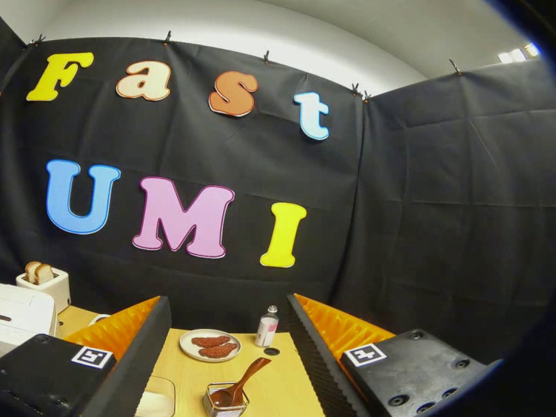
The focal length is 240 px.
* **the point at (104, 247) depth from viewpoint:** 70.9 cm
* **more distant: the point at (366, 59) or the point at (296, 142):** The point at (366, 59)
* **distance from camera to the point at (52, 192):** 59.3 cm
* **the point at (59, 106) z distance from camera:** 54.1 cm
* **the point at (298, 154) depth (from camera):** 104.6 cm
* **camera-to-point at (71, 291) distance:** 64.1 cm
